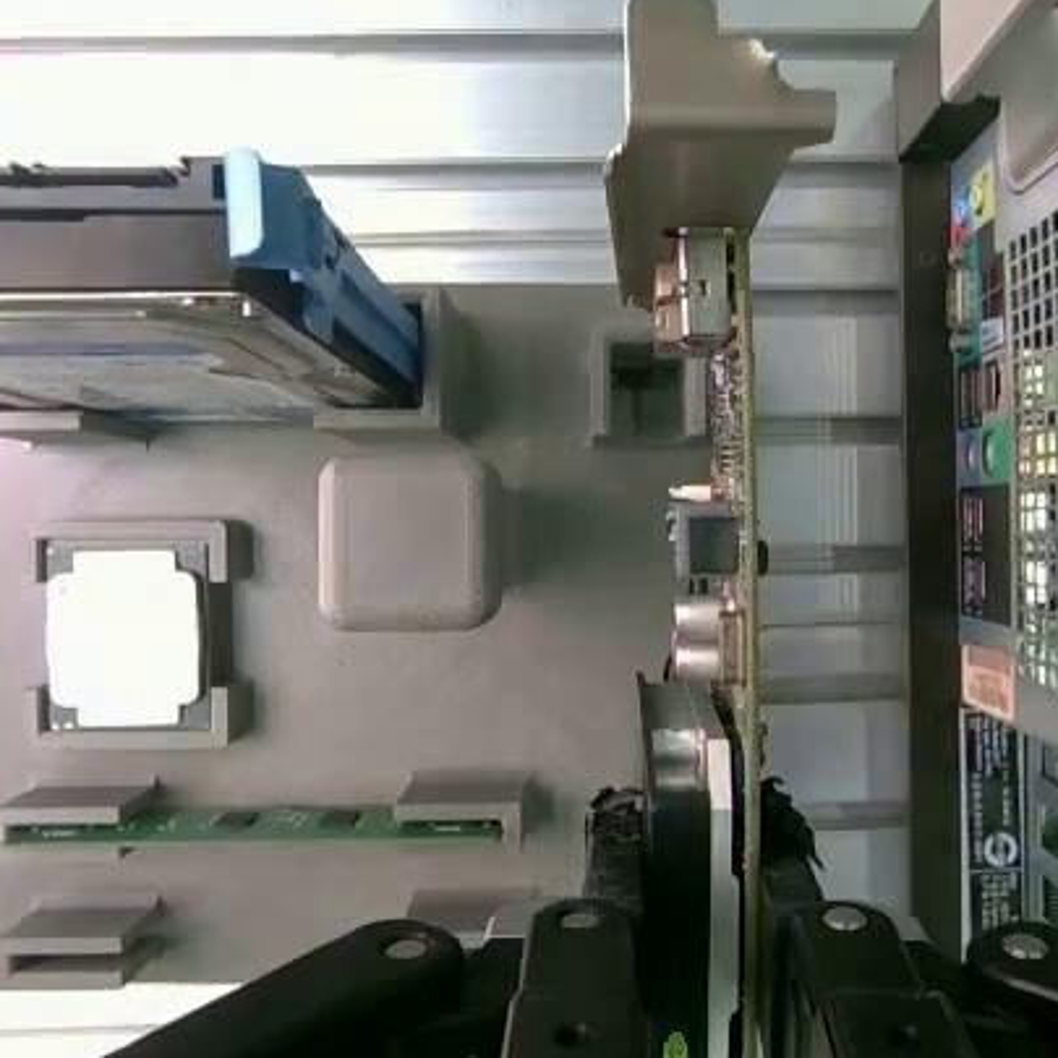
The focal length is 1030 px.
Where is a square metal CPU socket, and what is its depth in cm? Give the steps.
Position in the image: (139, 657)
Opposite edges: (139, 523), (139, 748)
Span in pixels = 748 - 523 = 225 px
Physical span ≈ 6.4 cm
Depth = focal length × physical span / span in pixels = 1030 × 6.4 / 225 = 29.3 cm
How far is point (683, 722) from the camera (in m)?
0.143
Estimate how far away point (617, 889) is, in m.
0.125
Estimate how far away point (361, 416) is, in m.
0.273
